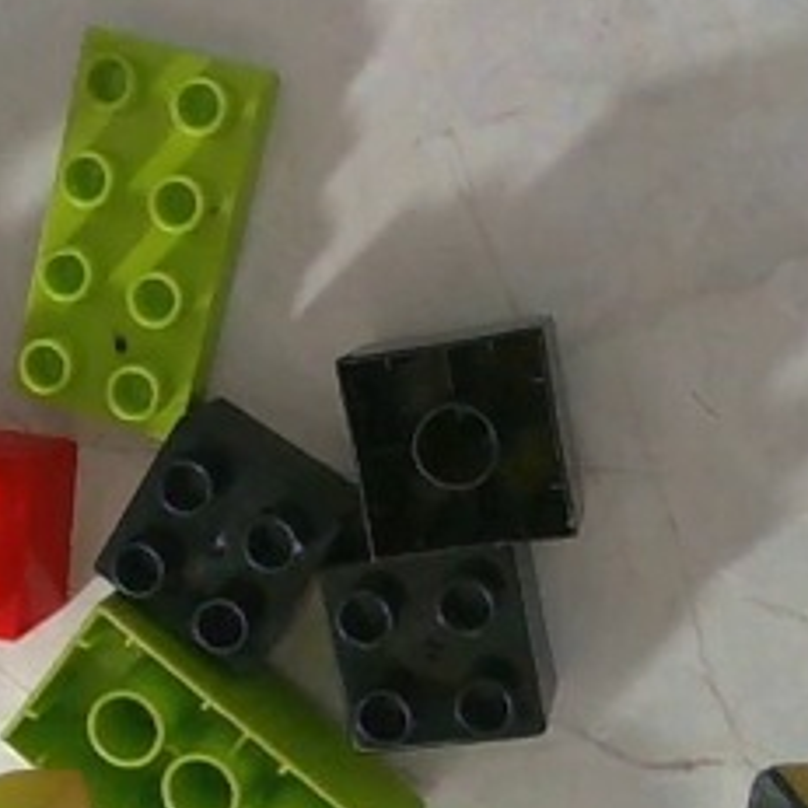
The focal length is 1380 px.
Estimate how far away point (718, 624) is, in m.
0.225
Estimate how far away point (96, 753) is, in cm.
22.9
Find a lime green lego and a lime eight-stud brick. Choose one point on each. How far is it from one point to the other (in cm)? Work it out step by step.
Lime green lego: at (211, 767), depth ≈ 22.9 cm
Lime eight-stud brick: at (162, 120), depth ≈ 22.5 cm
Offset across the image ≈ 10.8 cm
Depth offset = 22.9 - 22.5 = 0.4 cm
Total distance = √(offset across the image² + depth offset²) = √(10.8² + 0.4²) = 10.8 cm
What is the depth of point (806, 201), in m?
0.215
